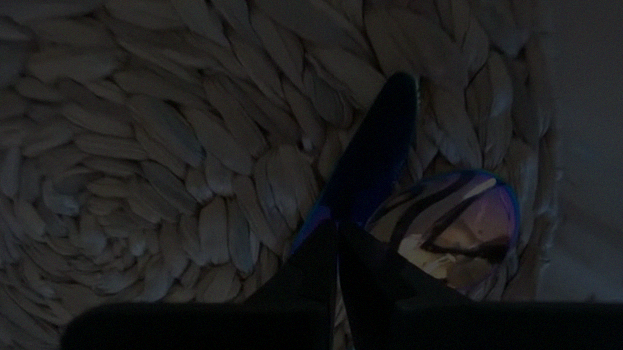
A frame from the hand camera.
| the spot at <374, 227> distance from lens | 11cm |
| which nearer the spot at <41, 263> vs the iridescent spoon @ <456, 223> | the iridescent spoon @ <456, 223> |
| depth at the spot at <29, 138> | 13cm |
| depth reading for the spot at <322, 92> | 11cm |
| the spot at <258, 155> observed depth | 12cm |
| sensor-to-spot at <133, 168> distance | 13cm |
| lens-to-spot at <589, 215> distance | 13cm |
